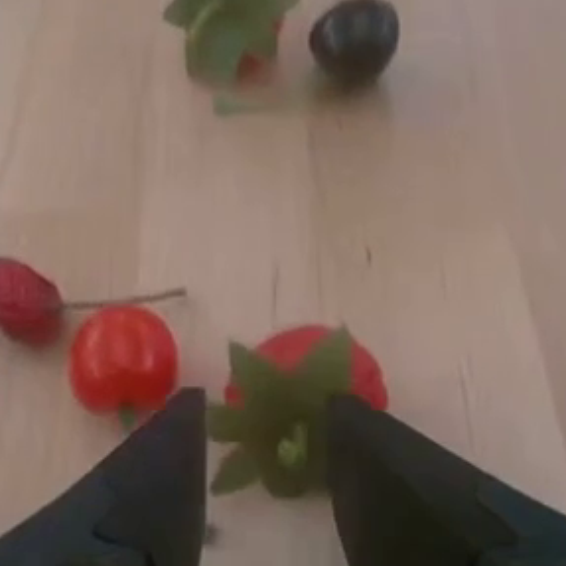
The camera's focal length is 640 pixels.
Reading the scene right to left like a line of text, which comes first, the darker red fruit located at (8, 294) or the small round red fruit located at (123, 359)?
the small round red fruit
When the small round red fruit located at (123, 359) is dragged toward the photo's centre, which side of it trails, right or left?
left
